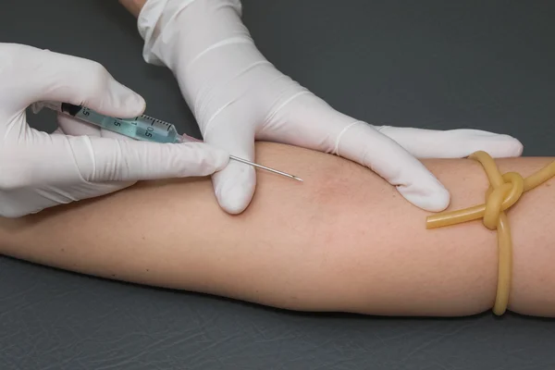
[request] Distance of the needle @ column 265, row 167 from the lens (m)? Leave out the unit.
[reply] 0.413
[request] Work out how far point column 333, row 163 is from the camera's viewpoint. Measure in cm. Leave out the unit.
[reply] 42.4
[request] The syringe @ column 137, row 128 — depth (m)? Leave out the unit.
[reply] 0.429
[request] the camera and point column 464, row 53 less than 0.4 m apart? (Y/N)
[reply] N
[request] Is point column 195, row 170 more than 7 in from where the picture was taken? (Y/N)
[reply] Y
